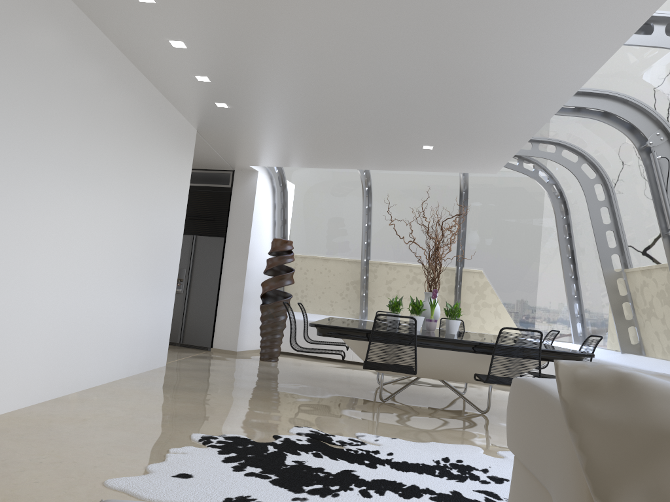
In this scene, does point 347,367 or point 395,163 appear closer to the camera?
point 395,163

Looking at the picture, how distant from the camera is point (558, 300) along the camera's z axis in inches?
352

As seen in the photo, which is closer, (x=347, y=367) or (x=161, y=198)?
(x=161, y=198)

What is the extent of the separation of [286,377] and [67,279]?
127 inches

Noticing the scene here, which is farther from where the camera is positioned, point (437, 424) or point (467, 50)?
point (437, 424)

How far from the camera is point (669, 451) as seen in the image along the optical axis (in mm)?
600

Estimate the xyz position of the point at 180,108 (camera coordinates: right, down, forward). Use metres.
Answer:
(-1.71, -1.57, 6.40)

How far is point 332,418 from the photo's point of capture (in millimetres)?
4841

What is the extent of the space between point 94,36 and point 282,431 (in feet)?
11.0

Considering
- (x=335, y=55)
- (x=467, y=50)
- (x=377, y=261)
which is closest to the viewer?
(x=467, y=50)

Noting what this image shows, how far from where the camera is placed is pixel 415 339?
4.71m

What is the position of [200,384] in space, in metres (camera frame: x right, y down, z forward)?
(-1.35, 1.35, 5.84)

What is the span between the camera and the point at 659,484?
60cm

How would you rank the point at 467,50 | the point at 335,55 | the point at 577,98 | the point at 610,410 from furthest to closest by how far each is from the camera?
the point at 577,98
the point at 335,55
the point at 467,50
the point at 610,410

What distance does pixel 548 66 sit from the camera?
4.38m

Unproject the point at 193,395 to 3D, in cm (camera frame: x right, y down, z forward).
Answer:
(-127, 130, 520)

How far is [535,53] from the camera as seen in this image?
13.8 feet

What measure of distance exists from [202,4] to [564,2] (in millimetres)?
2362

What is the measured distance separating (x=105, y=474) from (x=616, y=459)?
279 cm

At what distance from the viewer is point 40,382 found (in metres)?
4.24

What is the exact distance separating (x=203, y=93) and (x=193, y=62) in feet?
2.55

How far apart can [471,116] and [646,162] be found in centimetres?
175

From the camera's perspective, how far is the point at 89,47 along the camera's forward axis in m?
4.46
